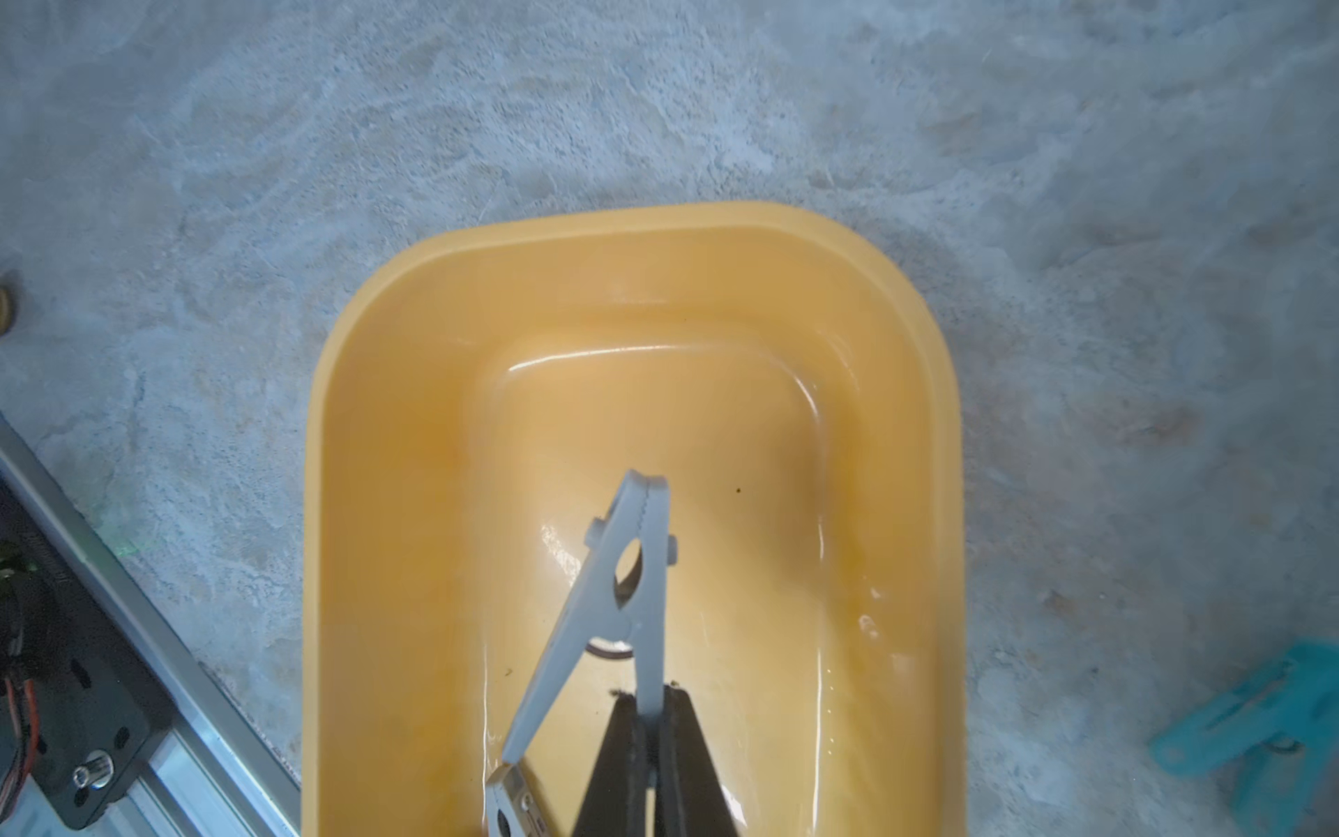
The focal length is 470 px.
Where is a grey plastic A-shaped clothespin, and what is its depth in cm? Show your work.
Location: (616, 612)
Edge pixels: (561, 612), (664, 653)
Span in pixels = √((664 − 561)² + (653 − 612)²) = 111 px
Actual span ≈ 2.2 cm
Distance = focal length × actual span / span in pixels = 470 × 2.2 / 111 = 9.3 cm
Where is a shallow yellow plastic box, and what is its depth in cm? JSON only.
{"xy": [713, 347], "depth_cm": 16.9}
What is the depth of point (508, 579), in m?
0.183
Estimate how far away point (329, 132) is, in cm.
21.3
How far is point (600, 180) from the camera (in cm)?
18.7
